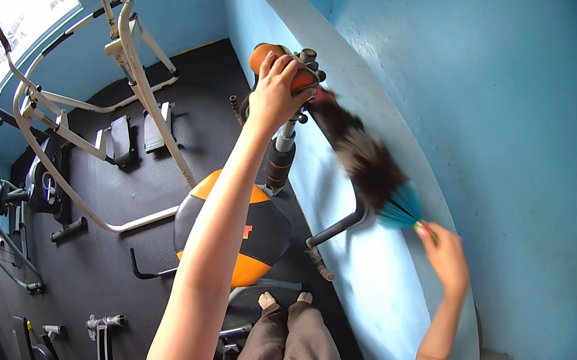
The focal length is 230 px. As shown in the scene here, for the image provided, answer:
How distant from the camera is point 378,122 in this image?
0.461 metres

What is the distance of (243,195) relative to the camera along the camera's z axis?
0.242m

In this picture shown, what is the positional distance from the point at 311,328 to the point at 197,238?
624mm

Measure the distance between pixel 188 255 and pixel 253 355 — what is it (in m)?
0.502

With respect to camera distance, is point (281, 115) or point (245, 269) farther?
point (245, 269)

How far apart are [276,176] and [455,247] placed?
0.559 meters

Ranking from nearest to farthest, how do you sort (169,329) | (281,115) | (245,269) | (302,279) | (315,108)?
(169,329) < (281,115) < (315,108) < (245,269) < (302,279)

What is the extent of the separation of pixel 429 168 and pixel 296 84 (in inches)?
13.74

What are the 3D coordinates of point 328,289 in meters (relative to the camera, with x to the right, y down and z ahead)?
(0.231, 0.630, 1.182)

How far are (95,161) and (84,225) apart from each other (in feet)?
1.722

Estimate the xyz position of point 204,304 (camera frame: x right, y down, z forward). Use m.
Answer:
(-0.079, 0.117, 0.179)

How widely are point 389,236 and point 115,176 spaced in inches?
66.57

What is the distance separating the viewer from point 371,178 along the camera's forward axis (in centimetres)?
36.6

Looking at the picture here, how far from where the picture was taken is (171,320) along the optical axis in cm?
15.9

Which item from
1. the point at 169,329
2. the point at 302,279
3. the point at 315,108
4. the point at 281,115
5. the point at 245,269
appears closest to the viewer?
the point at 169,329

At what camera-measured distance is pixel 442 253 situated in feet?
0.823

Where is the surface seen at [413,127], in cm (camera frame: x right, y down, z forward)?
(95.6, -40.5, 151.0)

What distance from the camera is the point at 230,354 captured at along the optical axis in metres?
0.938

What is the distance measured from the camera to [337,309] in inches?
45.51

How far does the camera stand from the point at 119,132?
4.144 feet

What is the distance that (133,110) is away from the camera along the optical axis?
1446 mm

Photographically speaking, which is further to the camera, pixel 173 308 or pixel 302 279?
pixel 302 279
